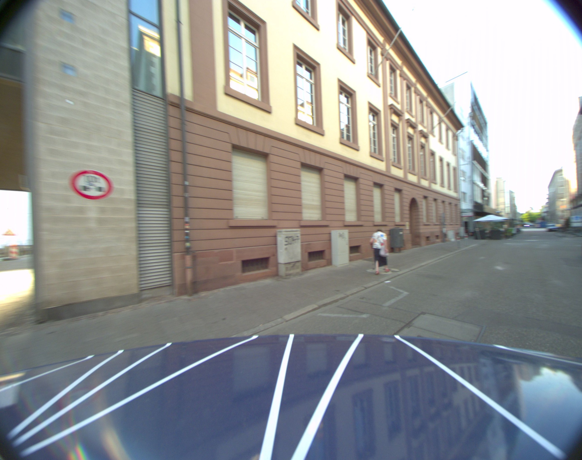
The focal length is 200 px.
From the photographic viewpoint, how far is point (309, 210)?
8.12 metres

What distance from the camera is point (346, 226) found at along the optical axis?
9.22 metres

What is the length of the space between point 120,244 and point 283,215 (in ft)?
14.1

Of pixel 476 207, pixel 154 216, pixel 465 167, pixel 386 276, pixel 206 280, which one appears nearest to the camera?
pixel 154 216

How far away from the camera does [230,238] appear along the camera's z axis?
5665mm

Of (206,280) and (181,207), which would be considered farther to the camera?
(206,280)

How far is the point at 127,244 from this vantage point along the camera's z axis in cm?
425

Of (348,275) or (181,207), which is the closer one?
(181,207)

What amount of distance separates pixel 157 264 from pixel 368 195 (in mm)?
9596

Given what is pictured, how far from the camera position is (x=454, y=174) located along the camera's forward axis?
2429cm

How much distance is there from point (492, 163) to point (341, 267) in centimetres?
6137

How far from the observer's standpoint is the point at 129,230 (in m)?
4.27

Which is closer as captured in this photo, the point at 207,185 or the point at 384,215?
the point at 207,185

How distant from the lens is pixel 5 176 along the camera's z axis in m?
8.16

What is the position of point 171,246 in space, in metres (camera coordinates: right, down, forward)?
(-2.79, 0.33, 4.72)

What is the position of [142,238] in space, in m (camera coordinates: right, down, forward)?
(-3.38, 0.15, 4.62)

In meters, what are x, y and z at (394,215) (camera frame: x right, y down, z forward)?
(6.39, -1.08, 12.74)

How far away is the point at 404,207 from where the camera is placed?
544 inches

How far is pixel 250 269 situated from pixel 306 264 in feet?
7.24

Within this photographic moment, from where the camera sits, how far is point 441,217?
19405 mm

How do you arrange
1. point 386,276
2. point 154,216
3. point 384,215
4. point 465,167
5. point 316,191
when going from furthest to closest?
point 465,167 → point 384,215 → point 316,191 → point 386,276 → point 154,216

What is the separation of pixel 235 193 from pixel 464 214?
29.5 m

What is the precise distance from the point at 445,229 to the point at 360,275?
55.1 feet
